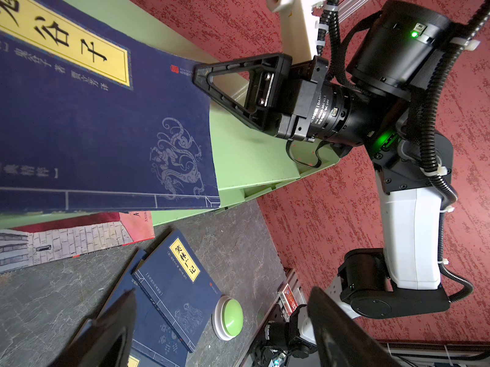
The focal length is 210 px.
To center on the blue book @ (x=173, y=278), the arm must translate left.
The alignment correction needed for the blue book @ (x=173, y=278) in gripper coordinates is 10.1 centimeters left and 26.5 centimeters down.
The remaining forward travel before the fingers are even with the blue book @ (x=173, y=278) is 22.9 centimeters.
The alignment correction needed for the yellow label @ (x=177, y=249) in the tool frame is 9.9 centimeters left and 23.7 centimeters down.
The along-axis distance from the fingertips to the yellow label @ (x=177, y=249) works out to 27.8 centimeters.
